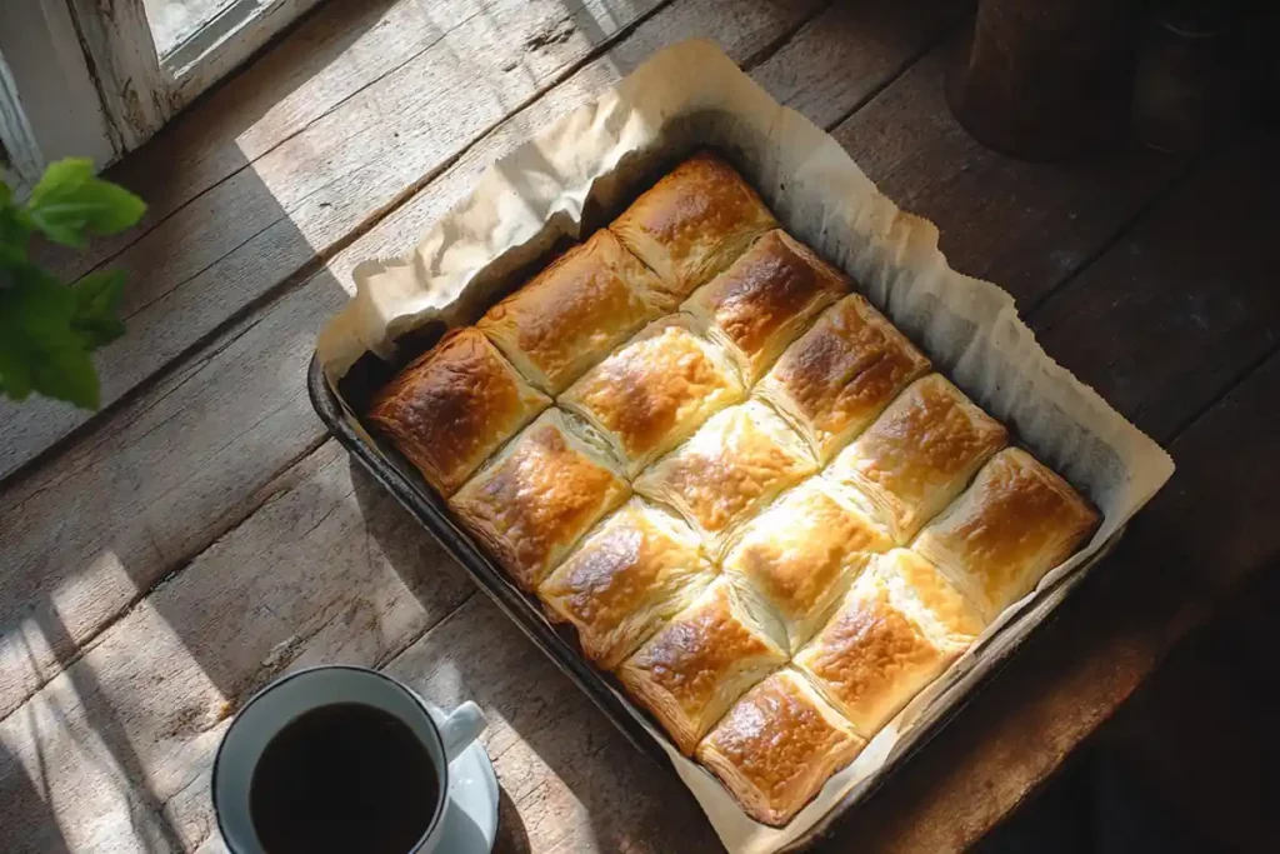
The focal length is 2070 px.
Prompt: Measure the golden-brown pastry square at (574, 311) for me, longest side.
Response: 7.2 cm

